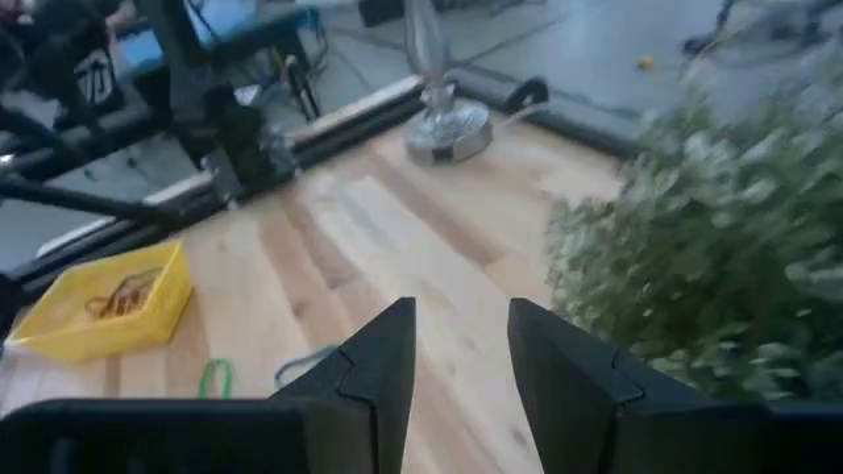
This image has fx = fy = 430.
- How far left or right should I steer the arm to line up with the potted plant at pixel (713, 250), in metres?
= right: 0.085
- Along the approach direction, how far must the gripper still advance to reach the potted plant at pixel (713, 250), in metres? Digits only.
= 0.035
